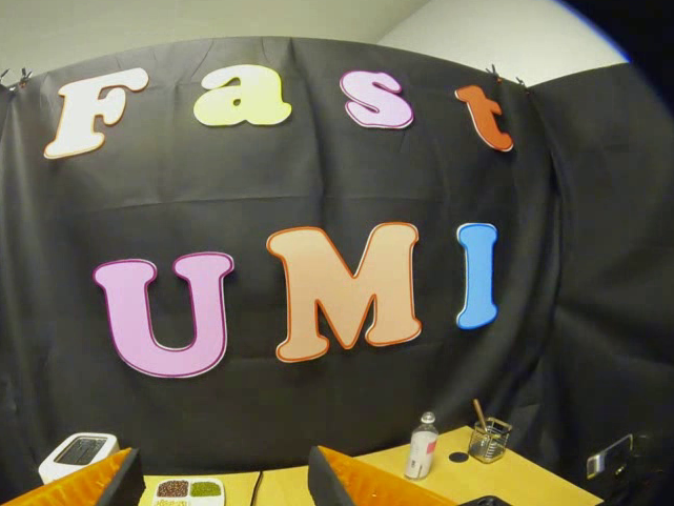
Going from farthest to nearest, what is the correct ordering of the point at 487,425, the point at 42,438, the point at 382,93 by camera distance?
the point at 382,93 > the point at 487,425 > the point at 42,438

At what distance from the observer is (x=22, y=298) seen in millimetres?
493

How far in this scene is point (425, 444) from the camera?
58.0 cm

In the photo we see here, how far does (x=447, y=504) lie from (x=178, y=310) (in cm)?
63.3

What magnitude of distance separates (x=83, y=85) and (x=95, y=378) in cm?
85.0

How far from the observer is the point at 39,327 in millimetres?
500

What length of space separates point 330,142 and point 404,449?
0.85 metres

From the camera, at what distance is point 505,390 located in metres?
0.86

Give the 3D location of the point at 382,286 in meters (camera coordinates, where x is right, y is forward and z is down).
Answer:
(0.099, 0.723, 0.079)

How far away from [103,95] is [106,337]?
684 millimetres

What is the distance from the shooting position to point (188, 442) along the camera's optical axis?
58.0 centimetres

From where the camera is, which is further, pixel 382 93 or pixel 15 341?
pixel 382 93

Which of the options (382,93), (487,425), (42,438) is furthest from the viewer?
(382,93)

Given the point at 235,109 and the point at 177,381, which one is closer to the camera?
the point at 177,381

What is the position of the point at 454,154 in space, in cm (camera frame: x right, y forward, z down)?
(32.9, 82.5, -29.7)

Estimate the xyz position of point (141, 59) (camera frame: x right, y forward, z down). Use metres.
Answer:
(-0.435, 0.641, -0.613)

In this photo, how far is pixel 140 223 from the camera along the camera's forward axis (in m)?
0.59

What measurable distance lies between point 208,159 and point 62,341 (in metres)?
0.56

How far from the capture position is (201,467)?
1.912 feet

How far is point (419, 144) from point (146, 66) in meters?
0.71

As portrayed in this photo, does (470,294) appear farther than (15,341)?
Yes

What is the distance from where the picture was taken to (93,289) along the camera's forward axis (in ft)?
1.81

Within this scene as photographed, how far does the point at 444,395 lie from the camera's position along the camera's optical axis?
2.561 ft
